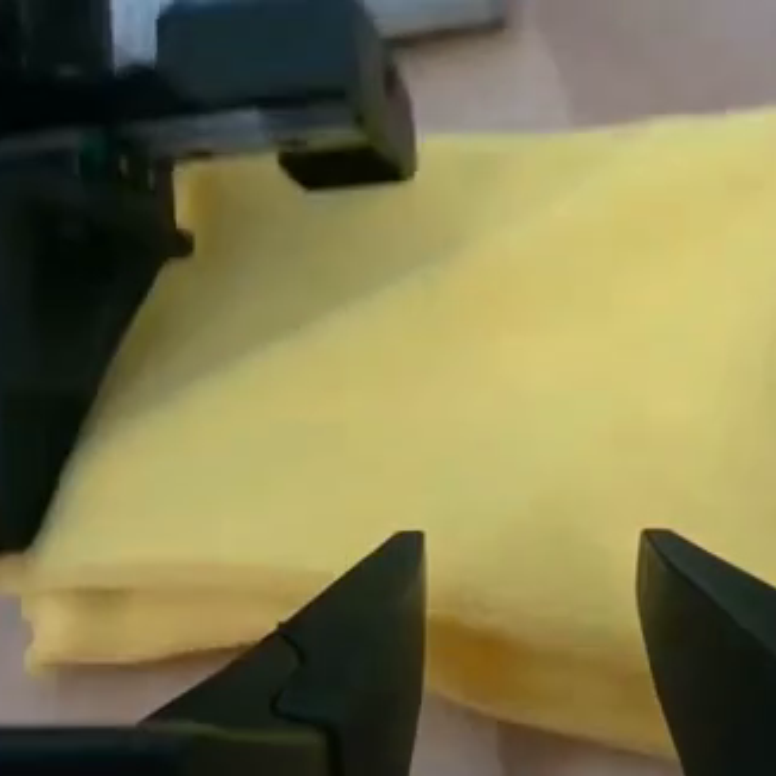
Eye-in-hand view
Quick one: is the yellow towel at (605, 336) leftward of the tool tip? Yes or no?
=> no
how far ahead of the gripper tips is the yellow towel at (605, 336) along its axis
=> 6.2 cm
